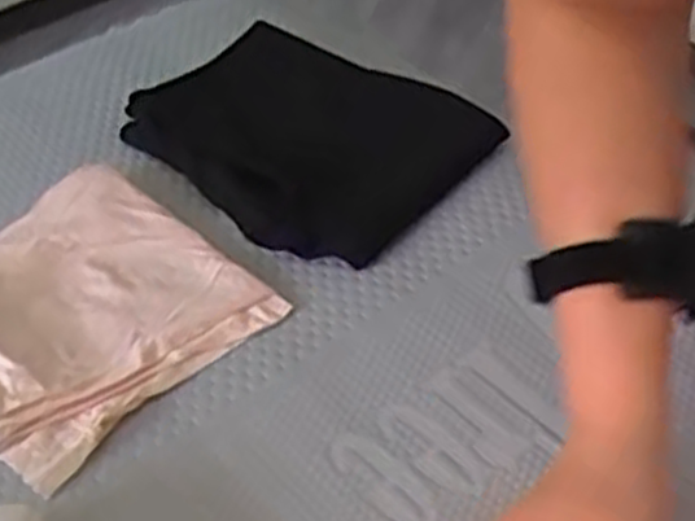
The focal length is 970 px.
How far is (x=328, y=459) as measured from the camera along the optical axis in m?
0.550

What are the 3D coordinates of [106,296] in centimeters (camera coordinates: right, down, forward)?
(-15.7, 2.5, 65.4)

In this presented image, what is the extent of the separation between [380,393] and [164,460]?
0.132m

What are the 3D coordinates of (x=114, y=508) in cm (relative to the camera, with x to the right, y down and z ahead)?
(-12.8, 13.8, 53.6)

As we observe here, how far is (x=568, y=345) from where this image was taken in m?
0.435

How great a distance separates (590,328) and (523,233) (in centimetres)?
24.9

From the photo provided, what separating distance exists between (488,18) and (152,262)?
55.75 inches

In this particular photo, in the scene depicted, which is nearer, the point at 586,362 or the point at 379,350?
the point at 586,362

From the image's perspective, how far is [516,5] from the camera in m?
0.446

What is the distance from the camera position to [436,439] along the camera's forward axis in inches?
21.66

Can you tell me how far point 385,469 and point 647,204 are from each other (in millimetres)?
214

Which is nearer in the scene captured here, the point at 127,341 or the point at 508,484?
the point at 508,484

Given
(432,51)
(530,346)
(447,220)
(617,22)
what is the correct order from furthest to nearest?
(432,51) → (447,220) → (530,346) → (617,22)

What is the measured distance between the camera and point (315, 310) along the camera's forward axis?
63.5cm

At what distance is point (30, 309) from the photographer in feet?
2.117

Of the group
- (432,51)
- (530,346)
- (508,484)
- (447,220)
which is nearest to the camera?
(508,484)

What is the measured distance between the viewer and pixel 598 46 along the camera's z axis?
417 mm

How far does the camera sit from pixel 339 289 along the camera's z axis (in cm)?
64.6

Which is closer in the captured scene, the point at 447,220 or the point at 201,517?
the point at 201,517

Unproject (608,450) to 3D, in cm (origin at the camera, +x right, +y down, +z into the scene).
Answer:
(11.2, 8.1, 40.1)

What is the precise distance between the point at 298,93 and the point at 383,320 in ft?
0.779

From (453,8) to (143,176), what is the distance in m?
1.411

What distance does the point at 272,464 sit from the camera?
1.807ft
